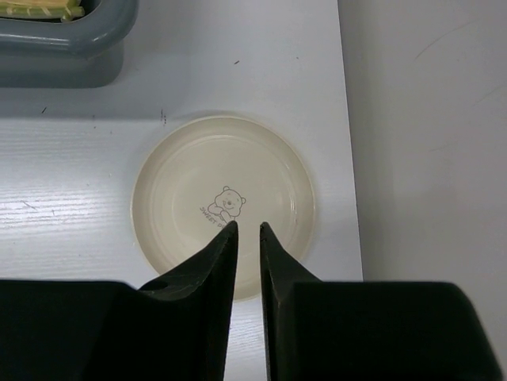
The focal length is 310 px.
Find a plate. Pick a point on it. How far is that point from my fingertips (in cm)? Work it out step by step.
Where the fingertips would meet: pixel (248, 228), depth ≈ 14.9 cm
Plate: pixel (182, 198), depth ≈ 34.4 cm
Ahead = object depth − fingertip depth = 34.4 − 14.9 = 19.5 cm
Right of the fingertips ≈ -8.0 cm
Down from the fingertips ≈ -0.7 cm
Straight-line distance = √(ahead² + right² + down²) = √(19.5² + (-8.0)² + (-0.7)²) = 21.1 cm
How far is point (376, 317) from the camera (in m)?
0.032
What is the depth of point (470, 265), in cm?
28.1
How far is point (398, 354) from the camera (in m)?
0.029
